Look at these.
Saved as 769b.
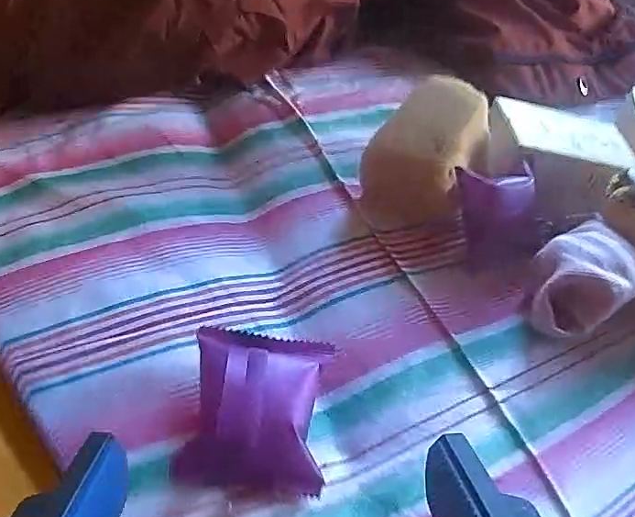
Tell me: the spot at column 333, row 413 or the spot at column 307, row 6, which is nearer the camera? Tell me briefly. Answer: The closer one is the spot at column 333, row 413.
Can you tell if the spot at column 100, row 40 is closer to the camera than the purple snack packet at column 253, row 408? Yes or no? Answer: no
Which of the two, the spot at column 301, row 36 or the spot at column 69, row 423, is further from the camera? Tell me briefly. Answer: I'd go with the spot at column 301, row 36.
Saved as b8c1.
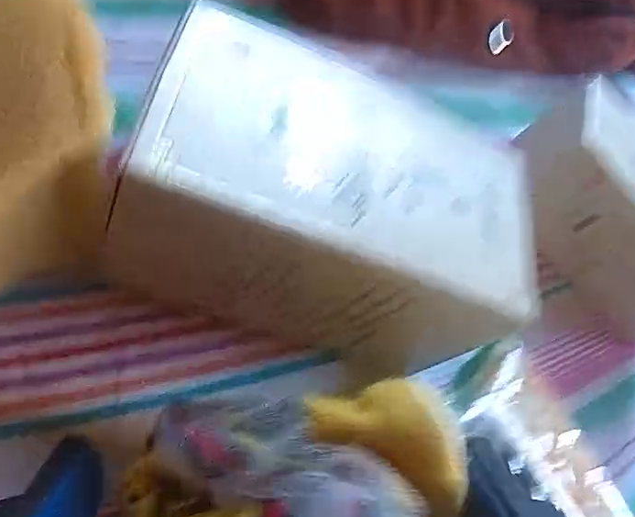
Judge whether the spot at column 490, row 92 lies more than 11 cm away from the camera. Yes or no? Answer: yes
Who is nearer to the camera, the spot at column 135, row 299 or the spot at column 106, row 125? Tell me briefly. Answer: That would be the spot at column 106, row 125.
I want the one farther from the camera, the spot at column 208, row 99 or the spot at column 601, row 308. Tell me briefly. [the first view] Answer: I'd go with the spot at column 208, row 99.
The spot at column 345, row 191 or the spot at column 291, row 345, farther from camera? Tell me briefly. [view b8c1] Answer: Farther: the spot at column 291, row 345
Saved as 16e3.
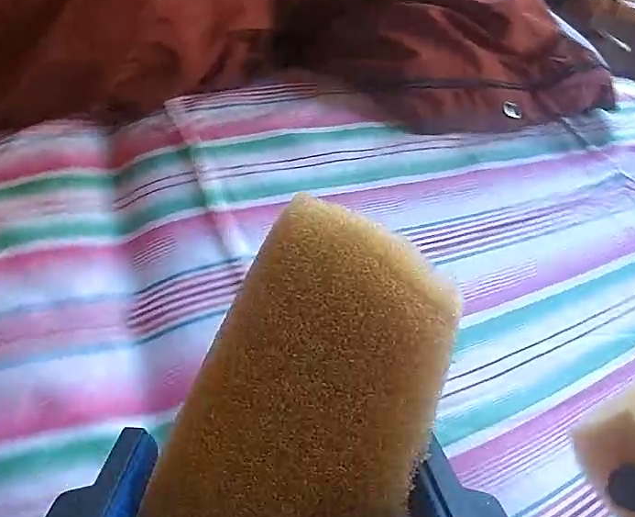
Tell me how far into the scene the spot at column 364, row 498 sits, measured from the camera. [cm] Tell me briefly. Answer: About 9.2 cm from the camera.
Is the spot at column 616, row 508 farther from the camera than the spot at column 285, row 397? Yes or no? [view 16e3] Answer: yes
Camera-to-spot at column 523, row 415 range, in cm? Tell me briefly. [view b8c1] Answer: Looks like 15.5 cm.
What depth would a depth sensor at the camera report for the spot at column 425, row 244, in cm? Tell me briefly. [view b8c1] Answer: Estimated at 11.9 cm.
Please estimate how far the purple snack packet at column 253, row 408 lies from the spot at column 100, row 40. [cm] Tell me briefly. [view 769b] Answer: approx 23.8 cm
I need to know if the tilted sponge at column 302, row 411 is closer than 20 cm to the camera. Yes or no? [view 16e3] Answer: yes
